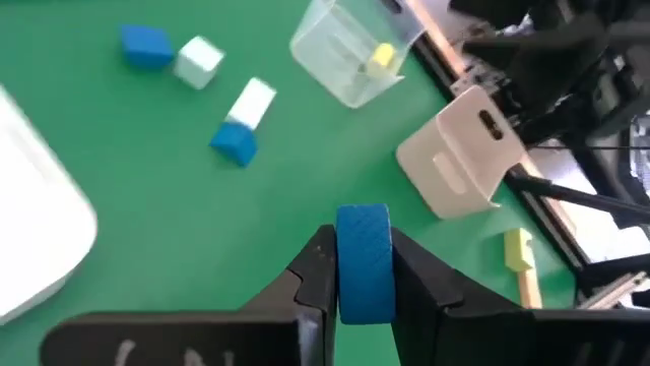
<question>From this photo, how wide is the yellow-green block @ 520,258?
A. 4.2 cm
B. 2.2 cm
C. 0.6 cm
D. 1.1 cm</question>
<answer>A</answer>
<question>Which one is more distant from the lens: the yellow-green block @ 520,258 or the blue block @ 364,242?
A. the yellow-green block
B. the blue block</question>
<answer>A</answer>
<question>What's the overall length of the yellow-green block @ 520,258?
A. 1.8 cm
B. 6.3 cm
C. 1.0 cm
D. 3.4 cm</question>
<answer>B</answer>
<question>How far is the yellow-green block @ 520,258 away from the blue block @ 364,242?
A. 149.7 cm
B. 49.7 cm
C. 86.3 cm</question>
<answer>B</answer>
